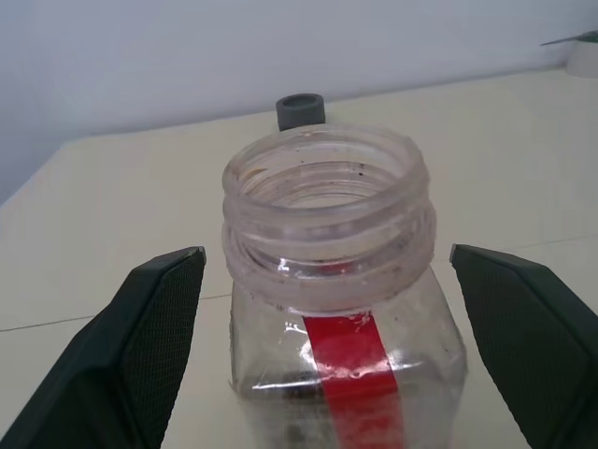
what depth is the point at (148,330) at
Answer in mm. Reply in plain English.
The photo places the point at (148,330) at a depth of 65 millimeters.

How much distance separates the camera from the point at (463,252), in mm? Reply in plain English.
The z-distance from the camera to the point at (463,252) is 97 millimeters.

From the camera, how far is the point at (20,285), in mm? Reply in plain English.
Along the camera's viewing axis, the point at (20,285) is 322 millimeters out.

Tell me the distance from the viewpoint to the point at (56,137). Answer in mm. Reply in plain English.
The distance from the camera to the point at (56,137) is 597 millimeters.

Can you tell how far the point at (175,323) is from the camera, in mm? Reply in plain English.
By my estimate, the point at (175,323) is 78 millimeters from the camera.

